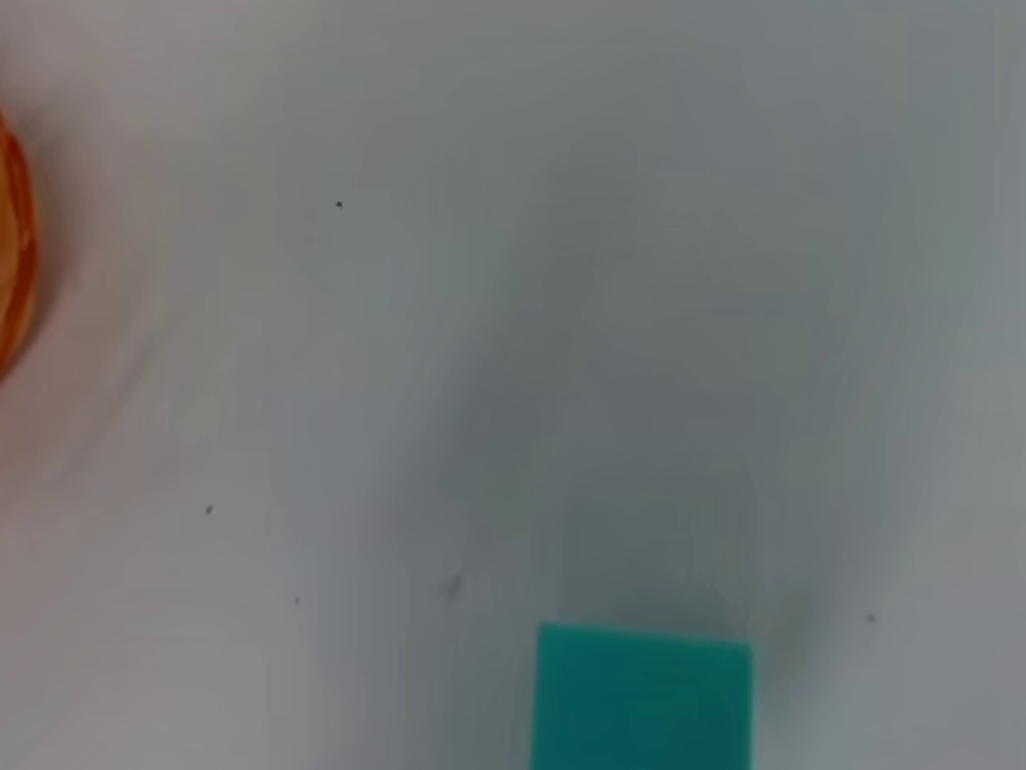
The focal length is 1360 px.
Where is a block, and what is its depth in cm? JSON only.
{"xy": [645, 707], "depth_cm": 27.1}
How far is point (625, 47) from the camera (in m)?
0.34
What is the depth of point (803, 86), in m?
0.33
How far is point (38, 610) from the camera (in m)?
0.34
